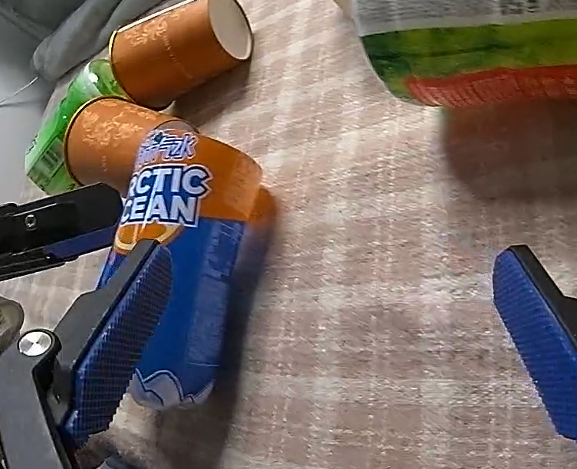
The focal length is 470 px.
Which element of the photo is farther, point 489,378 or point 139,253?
point 489,378

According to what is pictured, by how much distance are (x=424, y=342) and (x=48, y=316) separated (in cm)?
32.6

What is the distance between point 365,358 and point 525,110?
11.8 centimetres

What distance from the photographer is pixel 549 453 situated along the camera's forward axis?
0.418 feet

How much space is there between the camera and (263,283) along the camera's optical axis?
0.230 m

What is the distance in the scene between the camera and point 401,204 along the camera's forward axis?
19.5cm

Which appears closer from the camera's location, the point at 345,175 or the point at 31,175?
the point at 345,175

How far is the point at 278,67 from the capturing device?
0.282m

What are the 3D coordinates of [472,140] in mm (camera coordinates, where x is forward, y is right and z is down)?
(180, 75, -37)

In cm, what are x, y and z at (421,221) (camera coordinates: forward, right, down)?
(18.5, 5.3, -0.4)

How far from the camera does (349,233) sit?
8.14 inches

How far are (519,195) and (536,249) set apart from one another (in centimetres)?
2.3

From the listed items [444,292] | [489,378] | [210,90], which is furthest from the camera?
[210,90]

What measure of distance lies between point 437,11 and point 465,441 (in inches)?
5.68

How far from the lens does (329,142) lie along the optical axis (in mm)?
234

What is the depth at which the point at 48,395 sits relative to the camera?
0.074 meters

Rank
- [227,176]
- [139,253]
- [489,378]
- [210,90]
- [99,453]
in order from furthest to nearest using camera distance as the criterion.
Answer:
[210,90], [99,453], [227,176], [489,378], [139,253]

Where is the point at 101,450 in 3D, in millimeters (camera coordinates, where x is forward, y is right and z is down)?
(274, -123, 149)

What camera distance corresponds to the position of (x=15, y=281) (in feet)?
1.463

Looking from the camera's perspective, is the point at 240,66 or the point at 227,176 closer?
the point at 227,176

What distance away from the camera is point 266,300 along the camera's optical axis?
226mm

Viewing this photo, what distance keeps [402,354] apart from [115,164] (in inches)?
7.55

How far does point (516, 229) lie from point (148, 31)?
254mm
